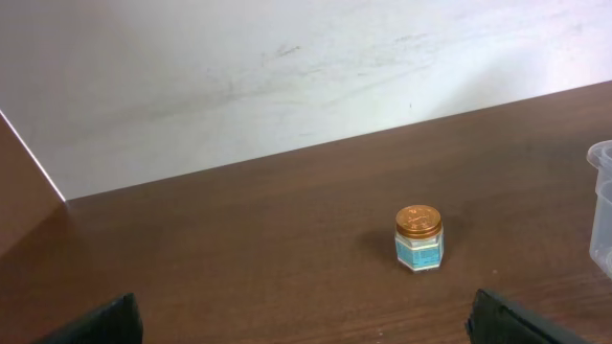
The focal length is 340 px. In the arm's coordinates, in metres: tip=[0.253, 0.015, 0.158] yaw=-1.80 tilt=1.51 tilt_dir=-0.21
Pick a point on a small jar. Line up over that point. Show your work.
Small jar: pixel (420, 244)
Going straight down, the gripper lands: below the picture
Offset right in the picture ≈ 0.070 m
Offset up in the picture ≈ 0.170 m
Picture right, in the arm's axes = (cos(yaw), sin(yaw)) = (cos(-1.80), sin(-1.80)) = (-0.227, -0.974)
Picture up, in the arm's axes = (-sin(yaw), cos(yaw)) = (0.974, -0.227)
Move = offset right · picture right + offset up · picture up = 0.070 · (-0.227, -0.974) + 0.170 · (0.974, -0.227) = (0.150, -0.107) m
Target = tip + move = (0.253, 0.015) + (0.150, -0.107) = (0.403, -0.092) m
Length of the move = √(0.150² + (-0.107)²) = 0.184 m
Lined up before moving (within 0.02 m)? 0.184 ≥ 0.02, so no
